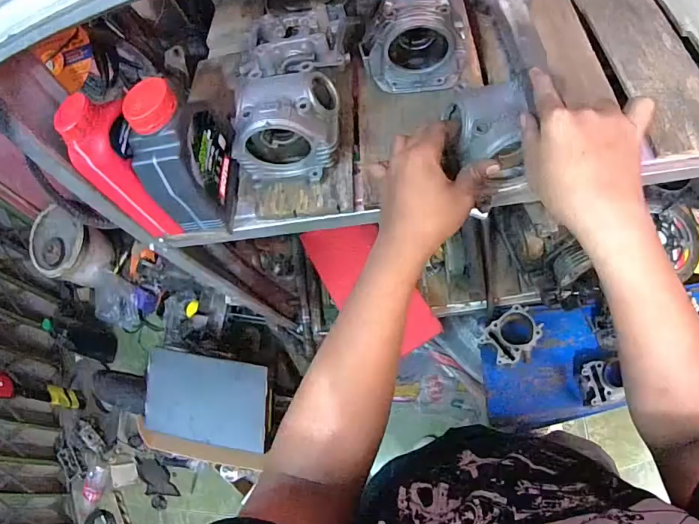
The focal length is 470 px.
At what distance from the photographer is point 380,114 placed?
1.851 ft

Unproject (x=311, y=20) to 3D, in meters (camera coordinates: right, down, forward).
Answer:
(-0.062, -0.308, 0.545)

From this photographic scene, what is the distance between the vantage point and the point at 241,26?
0.69 m

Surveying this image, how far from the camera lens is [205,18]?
0.82m

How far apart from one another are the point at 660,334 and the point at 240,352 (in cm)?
144.4

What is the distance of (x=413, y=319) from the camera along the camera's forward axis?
99.3 cm

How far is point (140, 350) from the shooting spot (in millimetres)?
1785

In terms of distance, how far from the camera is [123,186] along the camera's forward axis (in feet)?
1.50

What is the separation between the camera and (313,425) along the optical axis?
380 mm

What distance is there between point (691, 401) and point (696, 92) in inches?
18.61

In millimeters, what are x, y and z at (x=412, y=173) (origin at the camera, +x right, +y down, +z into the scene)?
(55, -79, 406)

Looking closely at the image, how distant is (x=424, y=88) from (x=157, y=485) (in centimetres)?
168.3

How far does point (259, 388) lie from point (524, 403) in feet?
2.09

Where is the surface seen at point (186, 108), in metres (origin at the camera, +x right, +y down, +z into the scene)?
(-0.178, -0.153, 0.451)

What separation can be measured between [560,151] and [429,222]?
13.0 centimetres

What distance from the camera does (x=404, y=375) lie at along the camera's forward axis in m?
1.30

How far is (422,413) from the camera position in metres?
1.28
